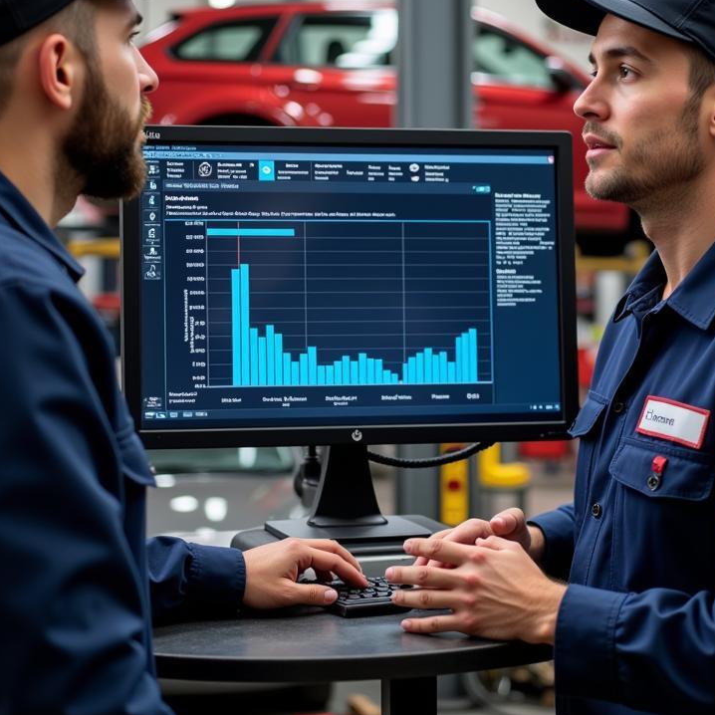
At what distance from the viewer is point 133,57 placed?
4.51 feet

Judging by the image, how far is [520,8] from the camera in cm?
1320

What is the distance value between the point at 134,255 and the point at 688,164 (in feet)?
2.66

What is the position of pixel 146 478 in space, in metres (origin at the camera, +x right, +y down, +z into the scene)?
(-0.21, 0.12, 1.24)

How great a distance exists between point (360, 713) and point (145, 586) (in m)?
3.30

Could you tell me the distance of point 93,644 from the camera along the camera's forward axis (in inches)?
40.5

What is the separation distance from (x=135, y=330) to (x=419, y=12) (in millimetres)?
2837

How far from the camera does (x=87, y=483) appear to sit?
1.05 meters

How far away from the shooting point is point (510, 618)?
1510 millimetres

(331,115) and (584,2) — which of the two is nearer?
(584,2)

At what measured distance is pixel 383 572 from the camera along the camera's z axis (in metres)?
1.80

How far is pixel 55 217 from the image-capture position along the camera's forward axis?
1.34m

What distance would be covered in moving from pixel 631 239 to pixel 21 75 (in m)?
6.44

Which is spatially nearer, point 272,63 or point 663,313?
point 663,313

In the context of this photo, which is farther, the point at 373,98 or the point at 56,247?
the point at 373,98

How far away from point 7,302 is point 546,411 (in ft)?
3.54

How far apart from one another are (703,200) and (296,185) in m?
0.61

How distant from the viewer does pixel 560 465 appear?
1048cm

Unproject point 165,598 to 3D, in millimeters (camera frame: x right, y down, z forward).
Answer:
(-251, 316, 1639)

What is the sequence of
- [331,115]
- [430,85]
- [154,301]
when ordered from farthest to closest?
[331,115]
[430,85]
[154,301]

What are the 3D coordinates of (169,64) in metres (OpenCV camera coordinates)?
(-1.07, -1.67, 6.98)

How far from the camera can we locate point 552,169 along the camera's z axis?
76.9 inches

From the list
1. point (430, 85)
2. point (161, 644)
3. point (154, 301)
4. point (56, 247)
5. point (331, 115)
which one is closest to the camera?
point (56, 247)
